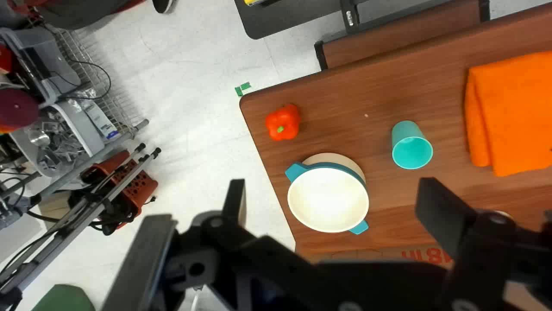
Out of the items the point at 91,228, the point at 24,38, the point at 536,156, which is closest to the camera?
the point at 536,156

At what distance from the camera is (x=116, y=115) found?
5.190 feet

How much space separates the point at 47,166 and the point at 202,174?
2.197 ft

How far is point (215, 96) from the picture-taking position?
4.706 feet

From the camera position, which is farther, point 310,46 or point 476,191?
point 310,46

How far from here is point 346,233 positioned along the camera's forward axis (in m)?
0.622

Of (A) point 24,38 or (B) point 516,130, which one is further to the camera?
(A) point 24,38

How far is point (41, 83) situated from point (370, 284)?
142.9 centimetres

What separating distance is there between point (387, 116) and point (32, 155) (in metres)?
1.389

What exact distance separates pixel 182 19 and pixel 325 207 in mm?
1075

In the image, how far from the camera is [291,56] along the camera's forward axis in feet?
4.163

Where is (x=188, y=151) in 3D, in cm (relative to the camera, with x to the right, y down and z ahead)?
(-46.1, -2.8, 163.3)

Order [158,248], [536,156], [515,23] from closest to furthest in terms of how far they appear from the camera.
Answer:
[158,248], [515,23], [536,156]

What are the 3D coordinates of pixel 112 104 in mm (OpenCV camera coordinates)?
(-814, -257, 1564)

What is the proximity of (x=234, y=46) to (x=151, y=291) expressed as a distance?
1.313 m

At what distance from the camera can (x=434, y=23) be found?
0.609m

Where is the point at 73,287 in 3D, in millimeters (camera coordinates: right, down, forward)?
(-1621, 1035, 2511)

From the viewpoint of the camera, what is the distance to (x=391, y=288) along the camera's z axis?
85 millimetres

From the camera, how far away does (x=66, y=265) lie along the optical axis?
2426mm

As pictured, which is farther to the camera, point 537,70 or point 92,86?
point 92,86

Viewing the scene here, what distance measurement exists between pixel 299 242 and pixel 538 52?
19.48 inches

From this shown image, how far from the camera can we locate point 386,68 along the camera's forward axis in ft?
1.476

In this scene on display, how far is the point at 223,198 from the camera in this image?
1752 mm
